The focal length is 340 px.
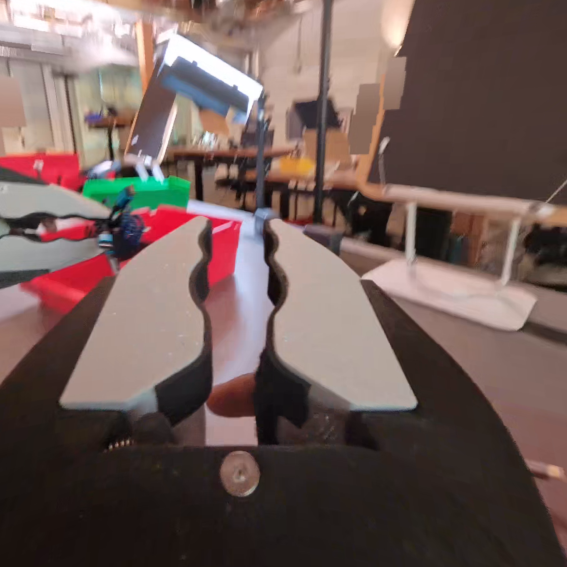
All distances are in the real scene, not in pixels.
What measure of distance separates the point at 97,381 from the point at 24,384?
14 mm

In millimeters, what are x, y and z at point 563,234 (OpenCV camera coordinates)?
(1275, -262, 1754)

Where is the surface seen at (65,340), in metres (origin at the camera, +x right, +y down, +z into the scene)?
(-0.050, 0.012, 0.071)

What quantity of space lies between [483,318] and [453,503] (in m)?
0.524

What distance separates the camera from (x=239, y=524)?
0.161 feet

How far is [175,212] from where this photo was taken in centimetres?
63.0

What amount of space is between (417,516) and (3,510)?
0.193 ft

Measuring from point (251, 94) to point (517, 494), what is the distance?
3.218 feet

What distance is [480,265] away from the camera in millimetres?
2765

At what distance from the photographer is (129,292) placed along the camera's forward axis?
0.084 m

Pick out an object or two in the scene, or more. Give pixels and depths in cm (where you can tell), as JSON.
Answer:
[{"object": "bench", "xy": [534, 378], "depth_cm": 41.5}, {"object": "green bin", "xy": [142, 191]}, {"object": "red bin", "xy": [223, 254], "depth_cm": 56.3}]

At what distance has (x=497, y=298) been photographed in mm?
585

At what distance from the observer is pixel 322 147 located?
1717 millimetres

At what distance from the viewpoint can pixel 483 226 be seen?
263.1 centimetres

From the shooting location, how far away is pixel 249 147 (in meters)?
2.560
